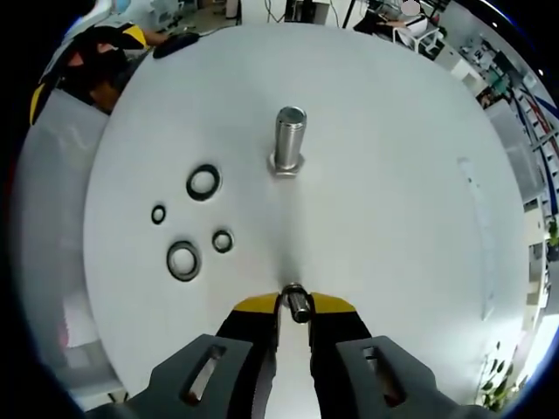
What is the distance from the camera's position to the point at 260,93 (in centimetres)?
18.7

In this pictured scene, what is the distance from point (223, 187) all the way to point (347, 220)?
11.2cm

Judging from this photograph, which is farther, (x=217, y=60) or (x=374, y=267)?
(x=217, y=60)

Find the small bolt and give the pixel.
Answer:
[297,304]

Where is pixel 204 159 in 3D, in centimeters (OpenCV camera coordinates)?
(-7.9, -5.2, 16.0)

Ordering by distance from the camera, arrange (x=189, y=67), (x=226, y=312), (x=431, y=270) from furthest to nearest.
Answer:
(x=189, y=67) → (x=431, y=270) → (x=226, y=312)

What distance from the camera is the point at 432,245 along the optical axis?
0.158 m

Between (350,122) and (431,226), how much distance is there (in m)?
0.151

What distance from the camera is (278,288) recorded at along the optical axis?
0.138 meters

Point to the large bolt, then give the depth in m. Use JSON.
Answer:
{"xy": [287, 139], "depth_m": 0.114}

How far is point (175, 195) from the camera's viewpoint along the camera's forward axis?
0.149 metres

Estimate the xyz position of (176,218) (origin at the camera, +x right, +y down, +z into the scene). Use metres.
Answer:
(-0.098, 0.005, 0.144)

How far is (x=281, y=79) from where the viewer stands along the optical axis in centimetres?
19.7

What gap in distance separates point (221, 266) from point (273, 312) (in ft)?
0.239

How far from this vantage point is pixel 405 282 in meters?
0.146

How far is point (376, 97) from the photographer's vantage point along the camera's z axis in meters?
0.207

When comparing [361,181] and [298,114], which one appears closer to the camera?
[298,114]

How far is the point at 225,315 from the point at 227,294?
0.061ft

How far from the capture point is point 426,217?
0.166 m
